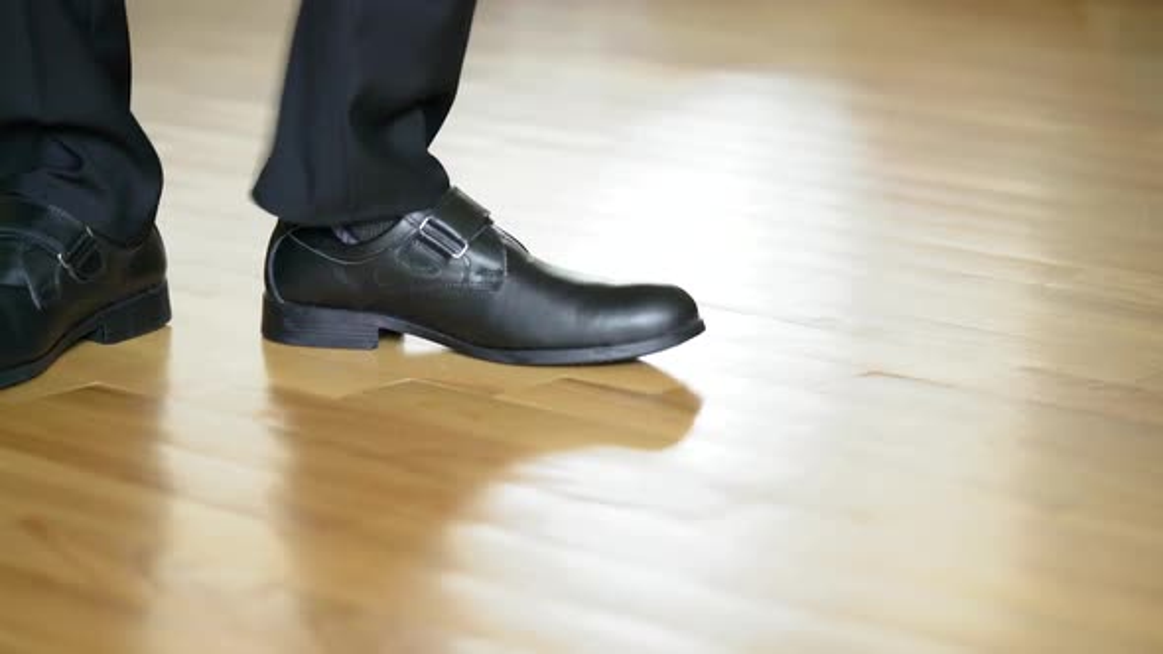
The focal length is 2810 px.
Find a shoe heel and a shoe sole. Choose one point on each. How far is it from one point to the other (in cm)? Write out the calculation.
Shoe heel: pixel (318, 326), depth ≈ 190.0 cm
Shoe sole: pixel (377, 324), depth ≈ 189.6 cm
Difference across the image ≈ 4.0 cm
Depth difference = 190.0 - 189.6 = 0.4 cm
Distance = √(difference across the image² + depth difference²) = √(4.0² + 0.4²) = 4.0 cm
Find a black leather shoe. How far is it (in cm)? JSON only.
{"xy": [460, 296], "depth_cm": 186.6}
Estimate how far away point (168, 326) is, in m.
1.941
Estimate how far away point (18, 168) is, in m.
1.849
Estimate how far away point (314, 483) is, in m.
1.665
